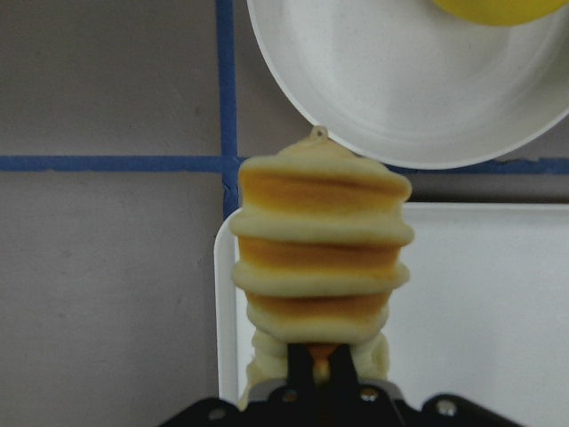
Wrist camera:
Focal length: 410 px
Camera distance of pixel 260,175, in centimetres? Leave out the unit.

13.4

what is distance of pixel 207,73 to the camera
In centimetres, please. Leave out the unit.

24.7

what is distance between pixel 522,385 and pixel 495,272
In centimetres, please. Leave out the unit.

8.4

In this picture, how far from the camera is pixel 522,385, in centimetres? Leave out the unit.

27.6

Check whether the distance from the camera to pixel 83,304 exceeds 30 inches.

no

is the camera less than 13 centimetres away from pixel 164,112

no

